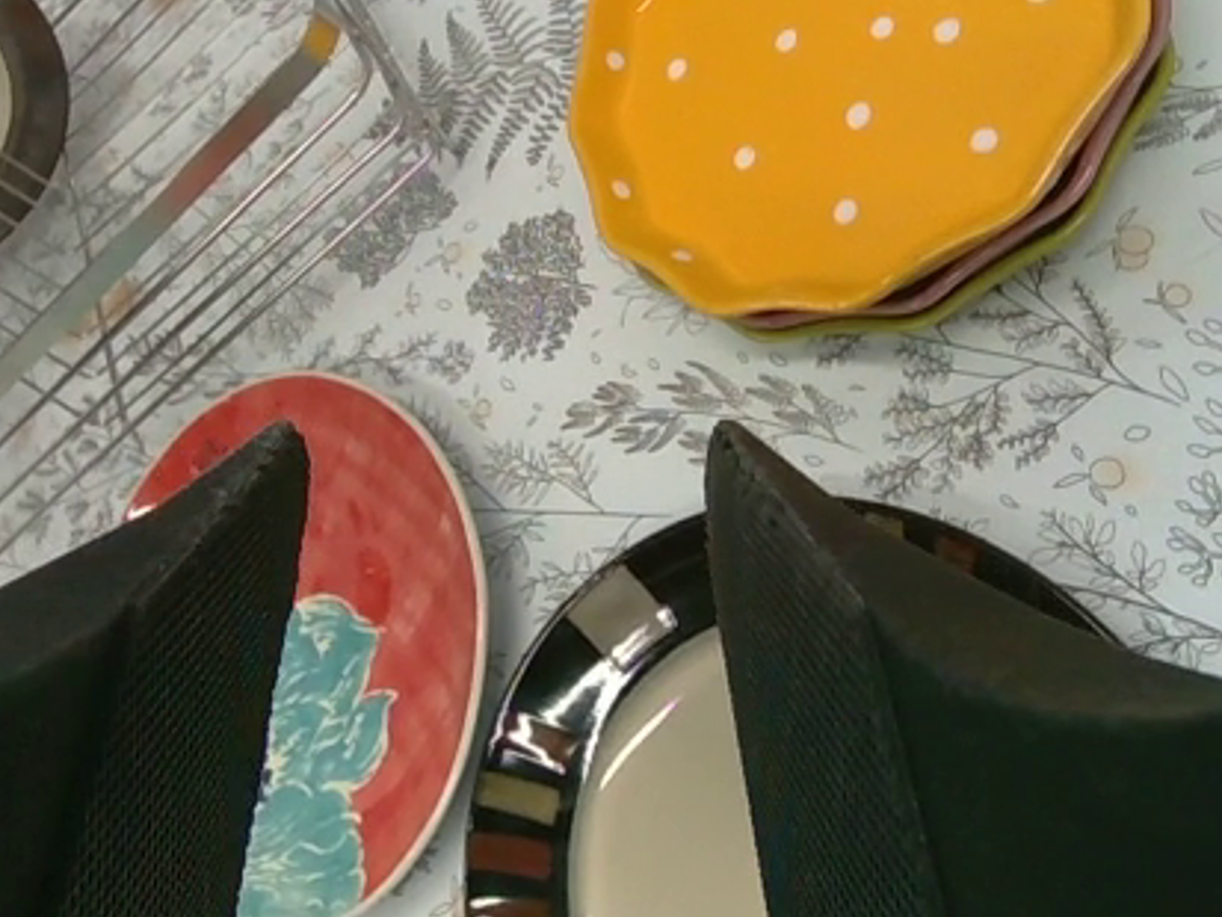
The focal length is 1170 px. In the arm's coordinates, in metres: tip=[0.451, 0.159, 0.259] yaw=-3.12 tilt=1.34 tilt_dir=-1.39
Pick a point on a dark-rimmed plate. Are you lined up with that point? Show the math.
Dark-rimmed plate: pixel (646, 601)
Where the gripper would land if lowered vertically: (982, 645)
Offset right in the image: about -0.096 m
Offset up in the image: about 0.019 m
Image right, in the arm's axes = (cos(yaw), sin(yaw)) = (cos(-3.12), sin(-3.12)) = (-1.000, -0.022)
Image up, in the arm's axes = (-sin(yaw), cos(yaw)) = (0.022, -1.000)
Move = offset right * image right + offset up * image up = -0.096 * (-1.000, -0.022) + 0.019 * (0.022, -1.000) = (0.096, -0.017) m
New position = tip + move = (0.451, 0.159) + (0.096, -0.017) = (0.547, 0.142) m
Distance to move = sqrt(0.096^2 + (-0.017)^2) = 0.097 m
Lined up (within 0.02 m)? 0.097 >= 0.02, so no
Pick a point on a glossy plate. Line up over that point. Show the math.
Glossy plate: pixel (871, 10)
Where the gripper would land if lowered vertically: (982, 645)
Offset right in the image: about 0.010 m (measured parallel to the ground, though from here the point appears left of the landing spot)
Offset up in the image: about 0.184 m
Image right, in the arm's axes = (cos(yaw), sin(yaw)) = (cos(-3.12), sin(-3.12)) = (-1.000, -0.022)
Image up, in the arm's axes = (-sin(yaw), cos(yaw)) = (0.022, -1.000)
Move = offset right * image right + offset up * image up = 0.010 * (-1.000, -0.022) + 0.184 * (0.022, -1.000) = (-0.006, -0.184) m
New position = tip + move = (0.451, 0.159) + (-0.006, -0.184) = (0.445, -0.025) m
Distance to move = sqrt((-0.006)^2 + (-0.184)^2) = 0.184 m
Lined up before moving (within 0.02 m)? 0.184 >= 0.02, so no
